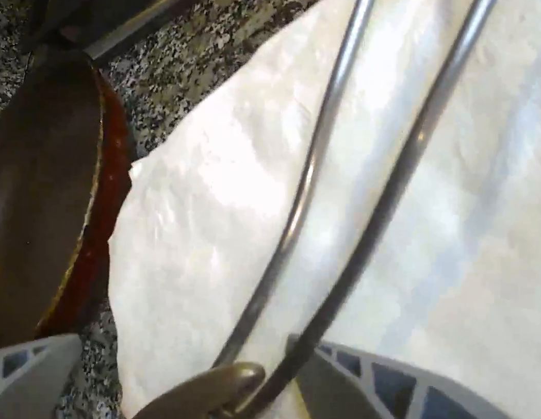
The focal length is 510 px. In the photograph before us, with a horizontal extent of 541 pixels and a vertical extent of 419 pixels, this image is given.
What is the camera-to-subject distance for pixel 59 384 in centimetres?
10.0

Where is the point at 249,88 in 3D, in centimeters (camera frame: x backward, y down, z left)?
(-15.2, -3.6, 0.5)

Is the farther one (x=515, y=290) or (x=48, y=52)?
(x=48, y=52)

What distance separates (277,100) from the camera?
0.471 feet

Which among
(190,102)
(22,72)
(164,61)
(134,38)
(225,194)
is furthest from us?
(22,72)

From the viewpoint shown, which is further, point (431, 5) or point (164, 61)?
point (164, 61)

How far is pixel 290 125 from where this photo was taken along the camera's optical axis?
0.459 ft

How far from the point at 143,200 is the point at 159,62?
0.497ft

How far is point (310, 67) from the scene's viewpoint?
0.139m

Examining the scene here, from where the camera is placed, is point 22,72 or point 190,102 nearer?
point 190,102

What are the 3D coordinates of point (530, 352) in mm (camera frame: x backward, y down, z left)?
(-93, 26, -48)

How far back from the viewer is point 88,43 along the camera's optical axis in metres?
0.351

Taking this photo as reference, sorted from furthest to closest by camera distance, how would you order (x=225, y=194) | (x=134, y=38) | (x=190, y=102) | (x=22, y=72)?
(x=22, y=72)
(x=134, y=38)
(x=190, y=102)
(x=225, y=194)

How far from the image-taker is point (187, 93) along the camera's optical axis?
27.0 cm

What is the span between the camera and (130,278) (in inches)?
6.78

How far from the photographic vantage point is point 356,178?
125 mm

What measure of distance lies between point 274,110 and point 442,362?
7.9 centimetres

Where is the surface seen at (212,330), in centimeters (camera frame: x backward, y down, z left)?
(-14.3, 3.5, 1.5)

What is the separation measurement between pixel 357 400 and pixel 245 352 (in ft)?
0.167

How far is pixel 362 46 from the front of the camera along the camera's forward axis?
0.432ft

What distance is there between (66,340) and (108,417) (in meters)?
0.156

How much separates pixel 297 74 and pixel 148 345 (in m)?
0.096

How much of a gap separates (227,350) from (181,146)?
6.8 cm
